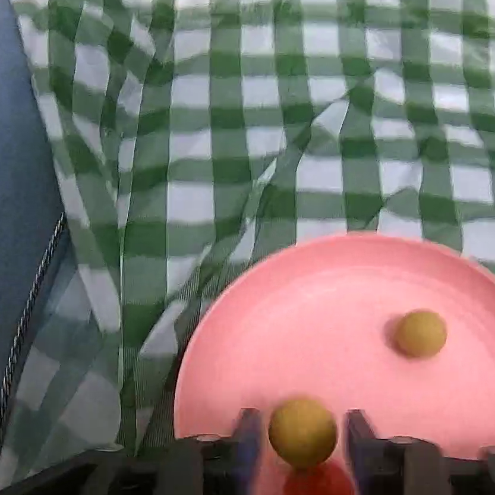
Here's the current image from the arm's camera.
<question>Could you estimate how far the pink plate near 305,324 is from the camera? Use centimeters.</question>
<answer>24.1 cm</answer>
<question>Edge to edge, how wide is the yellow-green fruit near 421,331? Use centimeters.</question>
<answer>2.8 cm</answer>
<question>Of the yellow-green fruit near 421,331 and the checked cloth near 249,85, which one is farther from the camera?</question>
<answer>the checked cloth</answer>
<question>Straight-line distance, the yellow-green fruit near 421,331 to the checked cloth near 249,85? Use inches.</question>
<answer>10.3 in</answer>
